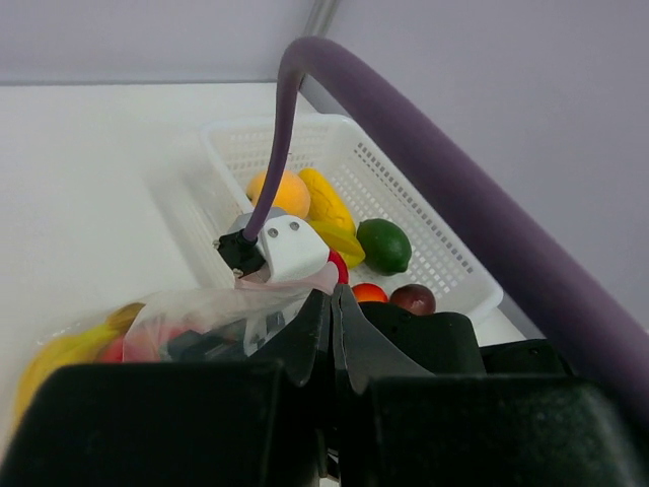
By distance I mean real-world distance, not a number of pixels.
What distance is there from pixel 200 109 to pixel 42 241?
0.327 meters

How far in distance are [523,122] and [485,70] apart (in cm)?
9.7

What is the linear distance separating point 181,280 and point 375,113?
1.328ft

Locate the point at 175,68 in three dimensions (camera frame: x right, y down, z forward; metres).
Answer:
(-0.256, -0.292, 0.654)

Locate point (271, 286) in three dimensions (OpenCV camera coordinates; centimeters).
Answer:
(-3.0, 2.2, 20.2)

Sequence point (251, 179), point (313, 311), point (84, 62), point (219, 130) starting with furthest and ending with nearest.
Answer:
point (84, 62), point (251, 179), point (219, 130), point (313, 311)

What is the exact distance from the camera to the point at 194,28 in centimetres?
62.2

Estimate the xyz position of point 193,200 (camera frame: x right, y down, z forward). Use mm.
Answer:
(-173, -56, 502)

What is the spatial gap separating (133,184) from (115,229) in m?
0.074

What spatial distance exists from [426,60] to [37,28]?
54.8 cm

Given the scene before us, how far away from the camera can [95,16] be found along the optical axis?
0.524 m

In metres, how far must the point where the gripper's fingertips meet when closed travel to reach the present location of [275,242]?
0.066

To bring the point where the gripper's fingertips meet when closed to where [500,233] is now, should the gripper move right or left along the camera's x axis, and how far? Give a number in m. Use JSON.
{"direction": "right", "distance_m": 0.021}

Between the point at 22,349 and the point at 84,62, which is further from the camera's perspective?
the point at 84,62

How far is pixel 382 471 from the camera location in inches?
1.17

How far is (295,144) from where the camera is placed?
0.551 m

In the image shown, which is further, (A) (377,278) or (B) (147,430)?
(A) (377,278)

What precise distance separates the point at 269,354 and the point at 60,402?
0.053 m

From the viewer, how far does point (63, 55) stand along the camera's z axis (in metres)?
0.535

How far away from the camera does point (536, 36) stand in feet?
1.724

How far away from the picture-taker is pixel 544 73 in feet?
1.744

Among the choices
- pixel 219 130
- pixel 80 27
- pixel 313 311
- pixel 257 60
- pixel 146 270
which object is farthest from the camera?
pixel 257 60

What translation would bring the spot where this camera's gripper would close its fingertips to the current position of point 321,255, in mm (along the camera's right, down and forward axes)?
(-5, -13, 68)

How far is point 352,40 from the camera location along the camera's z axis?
2.385 ft

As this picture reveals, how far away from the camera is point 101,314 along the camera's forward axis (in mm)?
370

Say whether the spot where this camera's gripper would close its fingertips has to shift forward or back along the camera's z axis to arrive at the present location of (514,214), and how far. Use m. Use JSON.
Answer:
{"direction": "back", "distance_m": 0.099}

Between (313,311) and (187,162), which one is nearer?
(313,311)
